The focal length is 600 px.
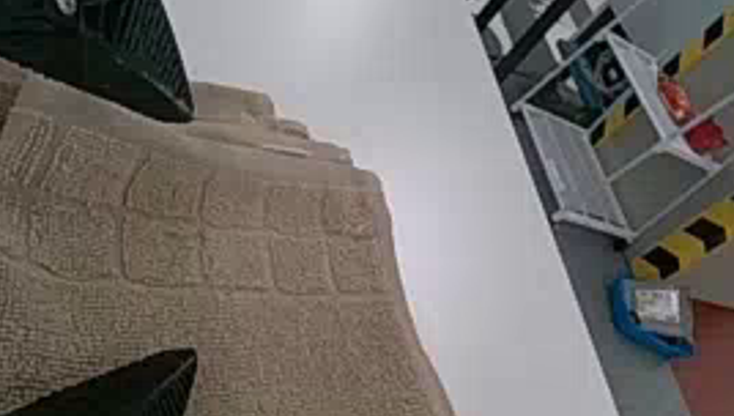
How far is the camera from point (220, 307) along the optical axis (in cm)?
25.2

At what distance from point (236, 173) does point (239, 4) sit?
17.9 cm

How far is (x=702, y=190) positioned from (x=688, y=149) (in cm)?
26.8

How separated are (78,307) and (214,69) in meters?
0.181

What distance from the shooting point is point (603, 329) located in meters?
1.843

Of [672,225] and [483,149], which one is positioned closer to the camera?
[483,149]

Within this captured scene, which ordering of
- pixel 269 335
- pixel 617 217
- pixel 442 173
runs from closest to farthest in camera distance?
pixel 269 335 → pixel 442 173 → pixel 617 217

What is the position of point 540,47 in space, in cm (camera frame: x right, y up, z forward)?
(84.4, 77.5, 284.7)

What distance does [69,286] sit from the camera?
0.230 metres

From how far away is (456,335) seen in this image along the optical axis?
1.094 ft

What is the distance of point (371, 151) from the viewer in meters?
0.393

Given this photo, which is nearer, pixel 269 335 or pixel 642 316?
pixel 269 335

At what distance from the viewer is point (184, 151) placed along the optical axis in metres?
0.276

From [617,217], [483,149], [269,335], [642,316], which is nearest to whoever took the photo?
[269,335]

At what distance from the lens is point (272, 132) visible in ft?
1.077

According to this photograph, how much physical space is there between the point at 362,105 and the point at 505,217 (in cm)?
13.0

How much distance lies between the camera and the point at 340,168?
1.059 ft

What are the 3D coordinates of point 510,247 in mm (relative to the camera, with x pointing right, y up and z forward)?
(101, -28, 410)

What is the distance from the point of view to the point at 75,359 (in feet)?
0.715

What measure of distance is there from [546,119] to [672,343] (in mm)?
969

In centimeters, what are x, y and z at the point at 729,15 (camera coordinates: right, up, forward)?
(130.1, 69.4, 205.0)

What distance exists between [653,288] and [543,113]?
82.2 cm

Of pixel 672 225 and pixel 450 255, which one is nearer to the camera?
pixel 450 255
